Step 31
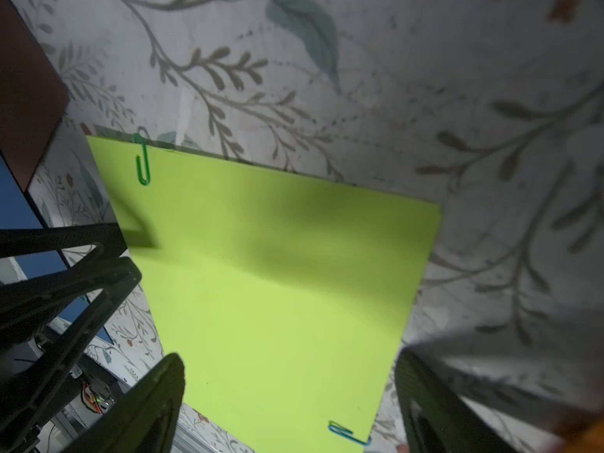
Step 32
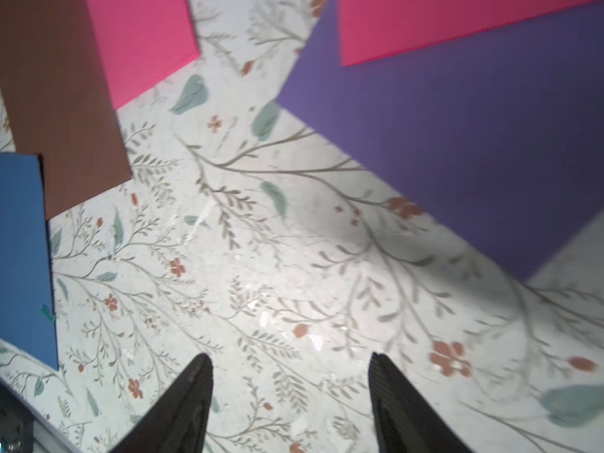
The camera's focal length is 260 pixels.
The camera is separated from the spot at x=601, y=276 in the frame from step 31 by 2.4in.
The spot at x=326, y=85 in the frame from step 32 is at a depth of 5.4in.
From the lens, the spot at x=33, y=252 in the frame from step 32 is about 10.2in away.
